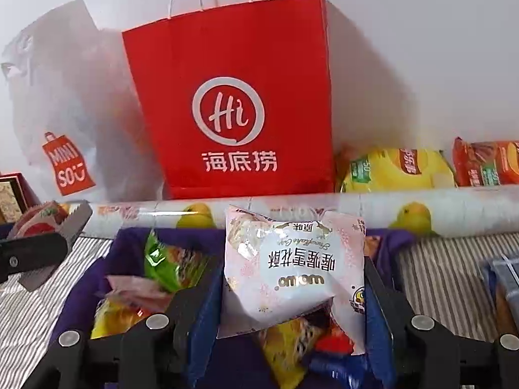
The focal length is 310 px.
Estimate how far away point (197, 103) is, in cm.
32.6
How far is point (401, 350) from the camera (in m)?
0.068
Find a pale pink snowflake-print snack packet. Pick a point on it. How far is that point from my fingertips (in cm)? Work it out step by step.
Where the fingertips would meet: pixel (293, 269), depth ≈ 12.9 cm
Pale pink snowflake-print snack packet: pixel (282, 269), depth ≈ 9.7 cm
Ahead = object depth − fingertip depth = 9.7 − 12.9 = -3.2 cm
Right of the fingertips ≈ -0.4 cm
Down from the fingertips ≈ -0.9 cm
Distance = √(ahead² + right² + down²) = √((-3.2)² + (-0.4)² + (-0.9)²) = 3.3 cm
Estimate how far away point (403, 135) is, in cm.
44.7
